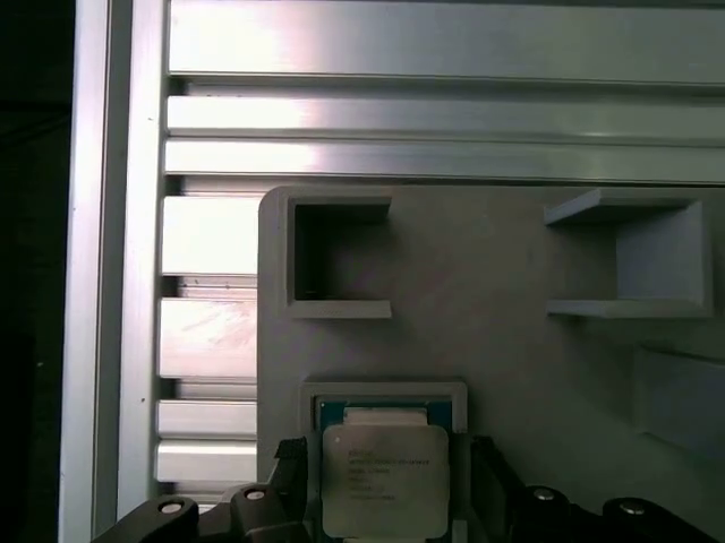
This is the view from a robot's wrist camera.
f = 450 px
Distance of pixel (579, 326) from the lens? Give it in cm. 16.8 cm.
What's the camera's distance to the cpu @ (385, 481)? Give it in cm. 15.0 cm.
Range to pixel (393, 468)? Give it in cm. 15.0 cm.
